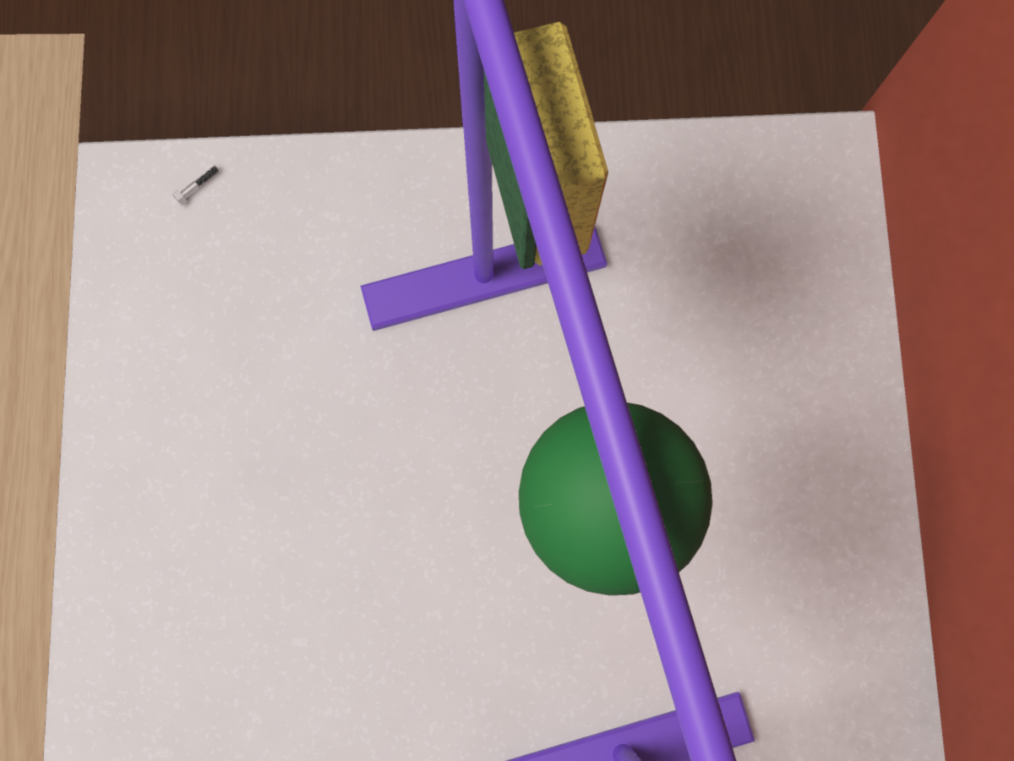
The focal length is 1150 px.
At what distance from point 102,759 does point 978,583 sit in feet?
1.745

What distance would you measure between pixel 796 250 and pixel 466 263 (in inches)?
8.71

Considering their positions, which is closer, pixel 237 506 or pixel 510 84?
pixel 510 84

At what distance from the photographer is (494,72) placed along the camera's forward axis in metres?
0.360

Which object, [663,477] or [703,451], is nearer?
[663,477]

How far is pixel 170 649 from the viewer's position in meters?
0.719

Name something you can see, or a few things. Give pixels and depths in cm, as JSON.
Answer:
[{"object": "ball", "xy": [585, 507], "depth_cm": 36.6}]

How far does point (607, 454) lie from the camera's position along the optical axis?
1.114 feet

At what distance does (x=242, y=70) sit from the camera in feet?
4.853

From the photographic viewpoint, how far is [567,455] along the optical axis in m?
0.374

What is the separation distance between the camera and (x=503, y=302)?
0.761 meters

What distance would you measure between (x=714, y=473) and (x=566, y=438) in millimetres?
383

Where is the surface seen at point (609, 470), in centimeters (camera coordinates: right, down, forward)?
(3.0, 2.7, 34.0)

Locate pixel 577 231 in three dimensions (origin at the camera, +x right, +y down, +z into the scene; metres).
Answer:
(0.027, -0.058, 0.448)

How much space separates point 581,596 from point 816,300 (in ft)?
0.818

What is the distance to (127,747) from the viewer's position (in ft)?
2.325

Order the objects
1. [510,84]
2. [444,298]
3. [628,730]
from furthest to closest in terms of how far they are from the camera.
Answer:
[444,298]
[628,730]
[510,84]

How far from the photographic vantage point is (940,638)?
0.709 m
